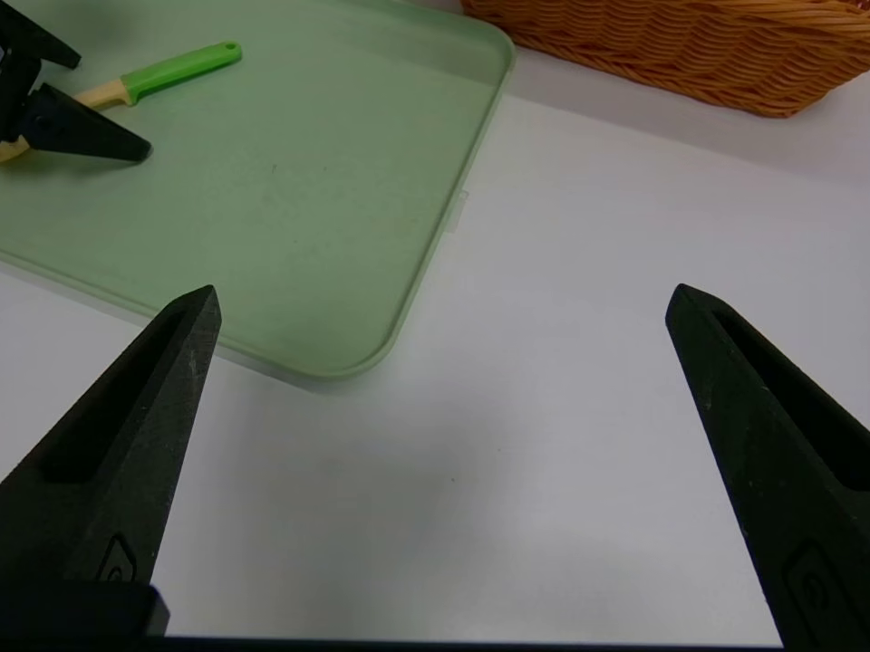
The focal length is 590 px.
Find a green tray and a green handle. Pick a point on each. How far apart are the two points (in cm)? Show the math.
Green tray: pixel (283, 205), depth ≈ 33.0 cm
Green handle: pixel (154, 78), depth ≈ 35.8 cm
Difference in the image plane ≈ 11.9 cm
Depth difference = 35.8 − 33.0 = 2.8 cm
Total distance = √(difference in the image plane² + depth difference²) = √(11.9² + 2.8²) = 12.2 cm
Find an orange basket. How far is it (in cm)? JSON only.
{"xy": [754, 55], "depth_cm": 31.9}
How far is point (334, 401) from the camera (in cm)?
28.2
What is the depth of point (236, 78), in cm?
37.3
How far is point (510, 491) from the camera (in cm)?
26.3
